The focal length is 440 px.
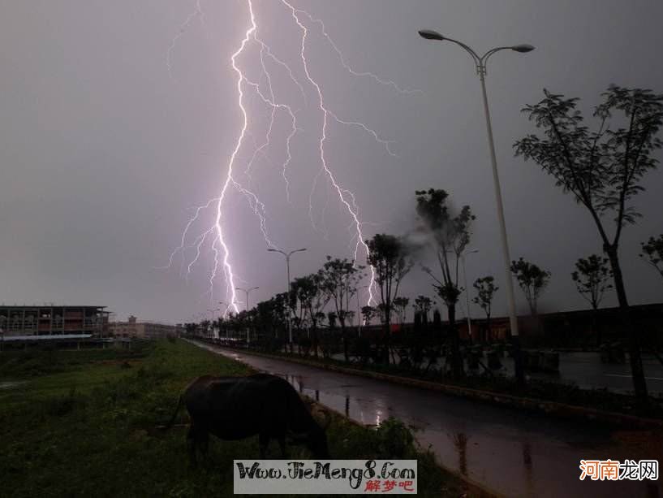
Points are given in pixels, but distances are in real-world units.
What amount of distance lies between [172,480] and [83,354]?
68.5 metres

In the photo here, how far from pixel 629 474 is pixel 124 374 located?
27.3 meters

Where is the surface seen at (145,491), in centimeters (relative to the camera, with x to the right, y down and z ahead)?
(-251, 327, 588)

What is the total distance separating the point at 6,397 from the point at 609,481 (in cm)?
2379

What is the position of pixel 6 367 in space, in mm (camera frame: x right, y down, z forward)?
(-30037, 10958, 40006)

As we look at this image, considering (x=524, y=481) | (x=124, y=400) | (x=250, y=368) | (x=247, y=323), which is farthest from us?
(x=247, y=323)

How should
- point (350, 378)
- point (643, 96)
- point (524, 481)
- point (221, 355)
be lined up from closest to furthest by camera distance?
1. point (524, 481)
2. point (643, 96)
3. point (350, 378)
4. point (221, 355)

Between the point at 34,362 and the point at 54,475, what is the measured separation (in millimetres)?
43156

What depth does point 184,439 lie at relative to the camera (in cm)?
817

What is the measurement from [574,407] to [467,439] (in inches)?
128

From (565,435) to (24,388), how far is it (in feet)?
89.4

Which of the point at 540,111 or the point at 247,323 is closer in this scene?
the point at 540,111

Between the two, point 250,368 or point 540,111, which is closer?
point 540,111

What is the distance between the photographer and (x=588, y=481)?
5.97 meters

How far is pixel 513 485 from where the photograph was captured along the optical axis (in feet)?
18.9

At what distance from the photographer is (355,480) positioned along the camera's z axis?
207 inches

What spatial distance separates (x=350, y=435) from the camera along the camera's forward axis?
7.94 meters

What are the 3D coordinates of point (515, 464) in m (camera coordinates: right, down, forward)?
(2.80, 3.28, 6.71)

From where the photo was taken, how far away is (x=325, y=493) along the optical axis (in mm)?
5142

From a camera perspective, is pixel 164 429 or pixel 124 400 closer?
pixel 164 429

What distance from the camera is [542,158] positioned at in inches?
464

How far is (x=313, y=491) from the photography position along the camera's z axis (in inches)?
202

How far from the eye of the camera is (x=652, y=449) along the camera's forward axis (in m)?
7.16
